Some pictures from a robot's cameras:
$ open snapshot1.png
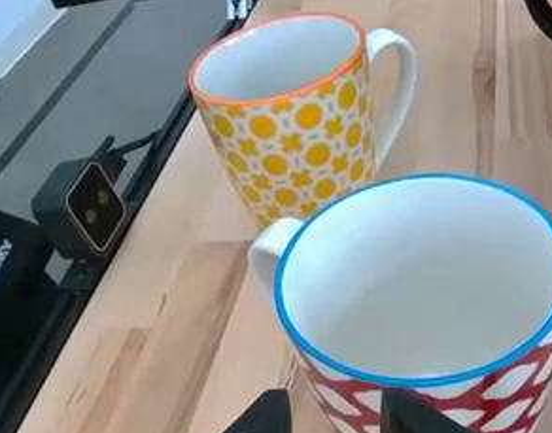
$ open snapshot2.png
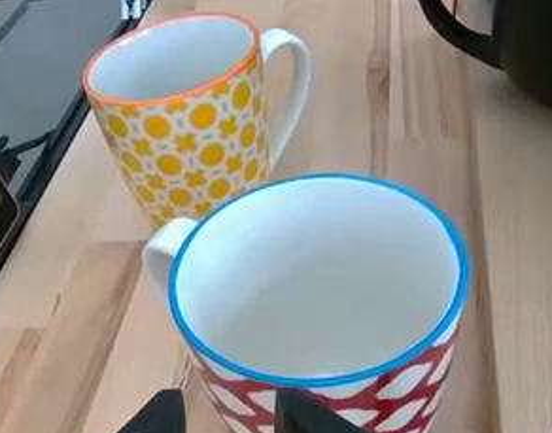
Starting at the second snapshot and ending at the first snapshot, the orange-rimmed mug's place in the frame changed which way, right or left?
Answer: right
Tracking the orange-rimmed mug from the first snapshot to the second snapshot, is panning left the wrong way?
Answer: no
